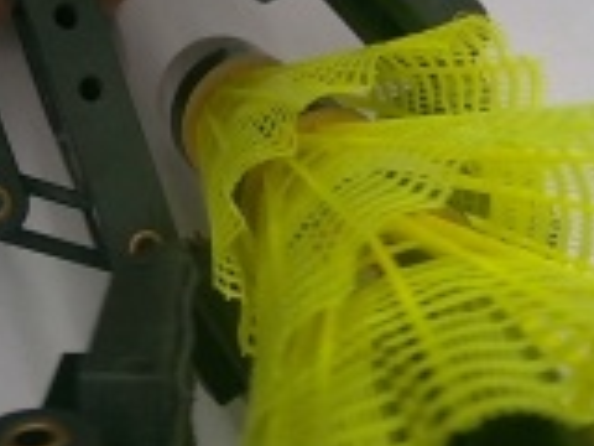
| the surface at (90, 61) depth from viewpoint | 10.8 centimeters. |
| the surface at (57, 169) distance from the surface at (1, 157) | 7.3 centimeters. |
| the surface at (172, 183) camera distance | 17.9 centimeters. |
